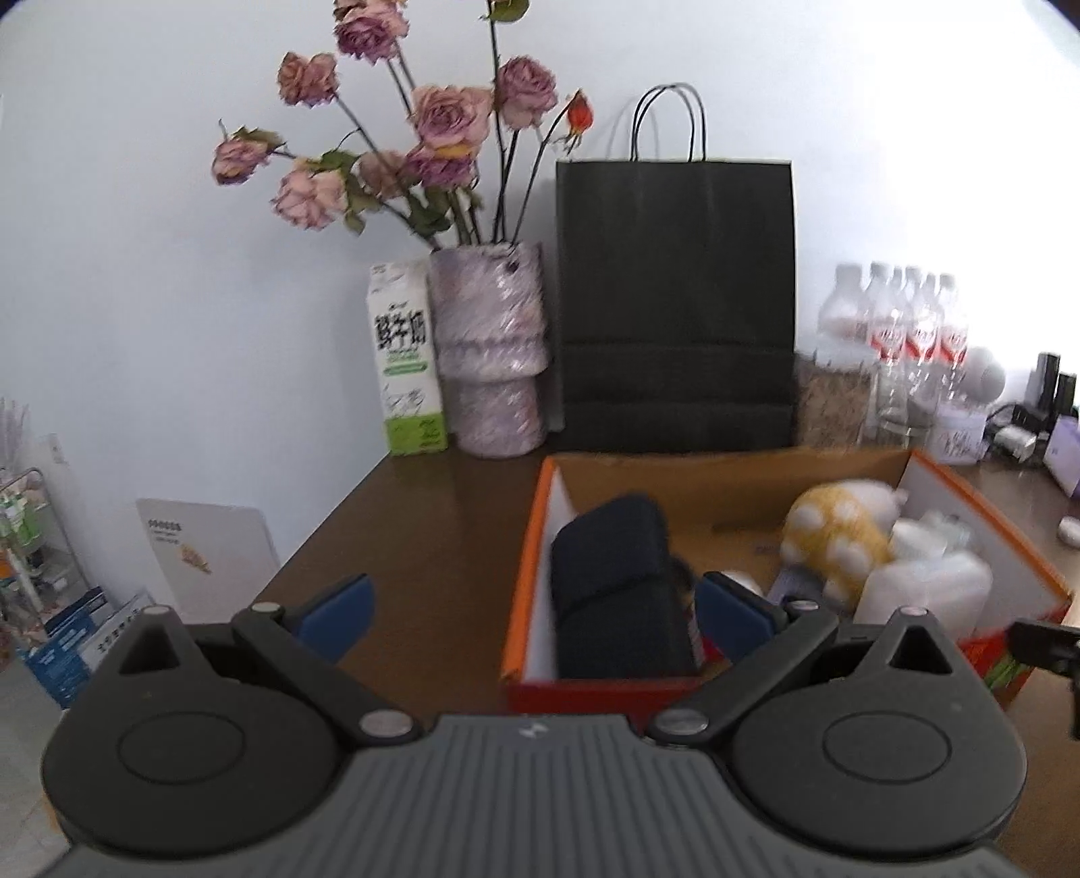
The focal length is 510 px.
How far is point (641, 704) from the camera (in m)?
0.184
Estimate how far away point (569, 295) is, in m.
0.515
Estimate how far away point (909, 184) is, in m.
0.469
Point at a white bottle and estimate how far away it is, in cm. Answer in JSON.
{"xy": [954, 583], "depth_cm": 20.4}
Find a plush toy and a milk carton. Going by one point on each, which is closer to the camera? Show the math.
Plush toy: at (838, 529), depth ~ 29.4 cm
Milk carton: at (399, 312), depth ~ 55.8 cm
Comparison: 29.4 < 55.8
Closer: plush toy
